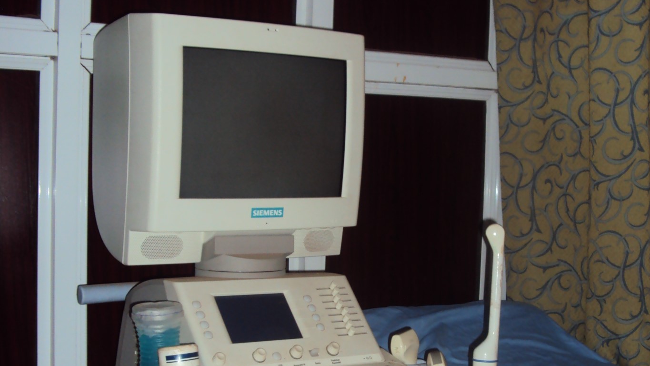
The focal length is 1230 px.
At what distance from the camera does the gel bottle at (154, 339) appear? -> 1.95 m.
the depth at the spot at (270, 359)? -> About 2.02 m.
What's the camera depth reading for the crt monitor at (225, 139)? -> 2.05 m or so.
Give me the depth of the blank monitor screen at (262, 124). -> Somewhere near 2.08 m.
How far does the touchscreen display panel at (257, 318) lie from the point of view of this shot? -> Roughly 2.06 m.
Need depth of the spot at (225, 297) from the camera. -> About 2.05 m.
